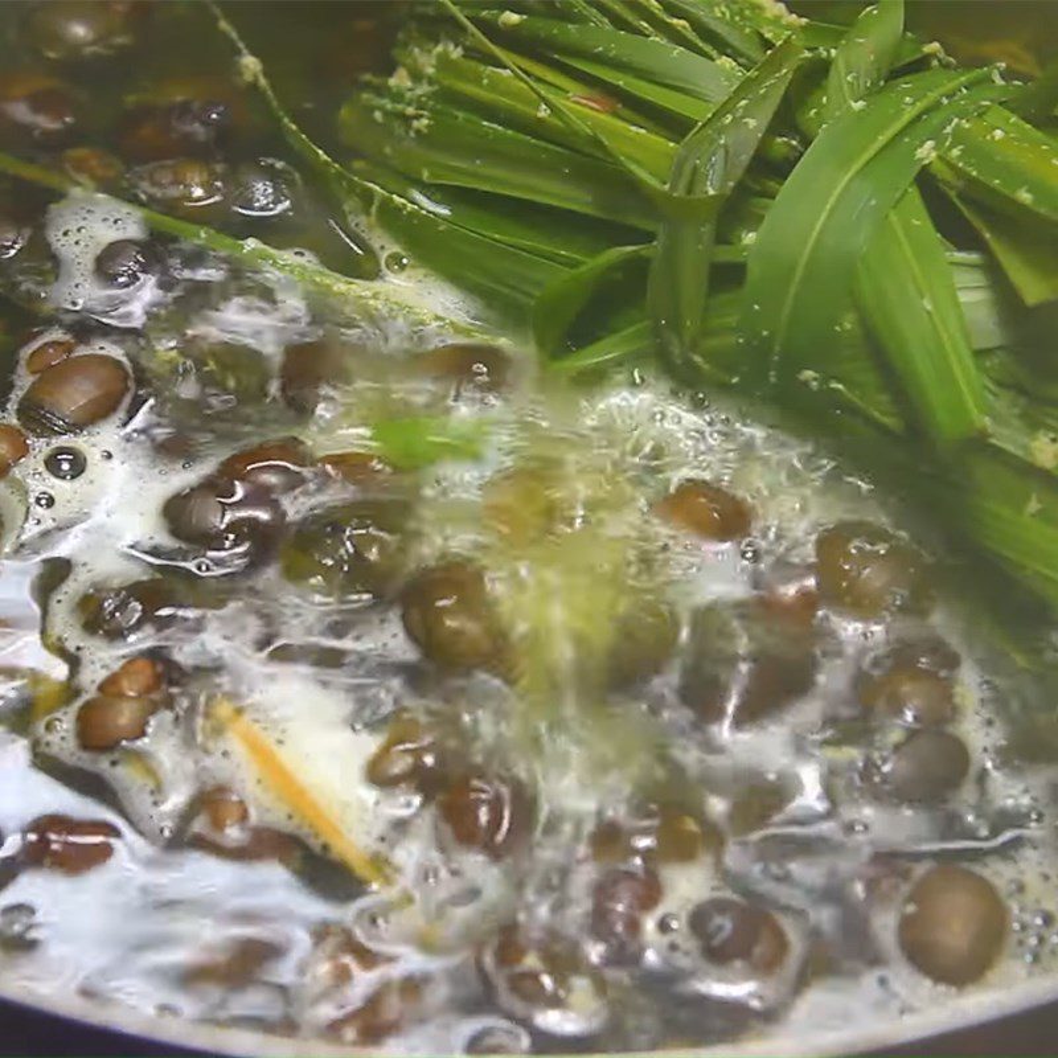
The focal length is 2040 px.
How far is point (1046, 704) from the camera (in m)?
0.50
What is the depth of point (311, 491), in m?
0.53
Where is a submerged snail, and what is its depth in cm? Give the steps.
Pixel: (452, 618)
Edges: (426, 570), (482, 668)
Size in pixels = √((482 − 426)² + (668 − 570)²) = 113 px
True size ≈ 2.8 cm
Depth = focal length × true size ÷ size in pixels = 2040 × 2.8 ÷ 113 = 50.5 cm
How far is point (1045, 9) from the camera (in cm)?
61.1
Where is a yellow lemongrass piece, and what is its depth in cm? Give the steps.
Pixel: (296, 792)
Edges: (213, 702), (381, 885)
Size in pixels = √((381 − 213)² + (885 − 702)²) = 248 px
True size ≈ 5.9 cm
Depth = focal length × true size ÷ size in pixels = 2040 × 5.9 ÷ 248 = 48.5 cm
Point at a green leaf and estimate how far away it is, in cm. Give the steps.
Pixel: (718, 181)
Edges: (663, 353), (787, 41)
Size in pixels = √((787 − 663)² + (353 − 41)²) = 336 px
True size ≈ 8.7 cm
Depth = focal length × true size ÷ size in pixels = 2040 × 8.7 ÷ 336 = 52.8 cm
